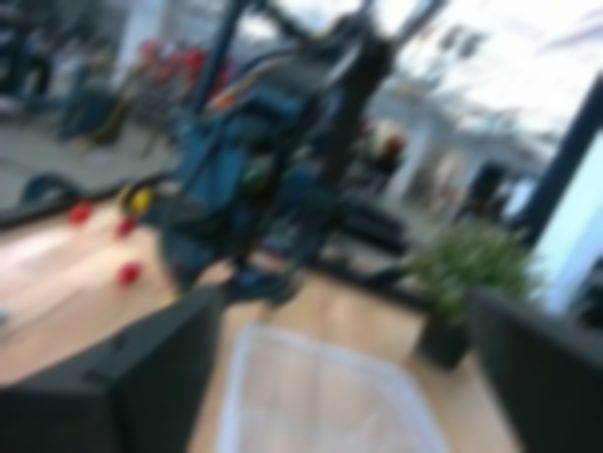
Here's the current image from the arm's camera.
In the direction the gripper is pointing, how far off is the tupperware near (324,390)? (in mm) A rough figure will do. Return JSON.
{"answer_mm": 228}
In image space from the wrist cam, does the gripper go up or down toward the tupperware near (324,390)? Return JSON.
{"answer": "down"}
